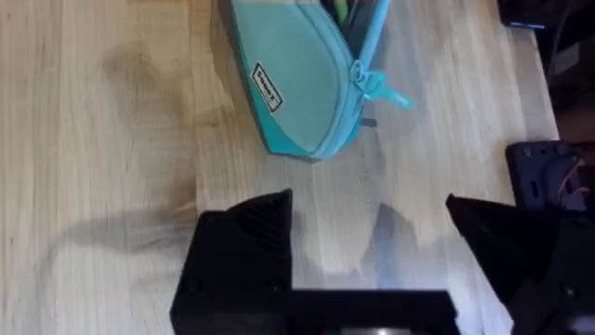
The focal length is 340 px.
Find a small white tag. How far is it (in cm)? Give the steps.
Pixel: (270, 93)
Edge pixels: (254, 68), (278, 107)
Span in the image = √((278 − 254)² + (107 − 68)²) = 46 px
Physical span ≈ 3.2 cm
Distance = focal length × physical span / span in the image = 340 × 3.2 / 46 = 23.7 cm
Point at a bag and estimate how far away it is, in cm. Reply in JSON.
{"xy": [312, 84], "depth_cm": 21.1}
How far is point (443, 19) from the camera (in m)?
0.334
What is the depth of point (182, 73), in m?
0.266
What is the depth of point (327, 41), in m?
0.192
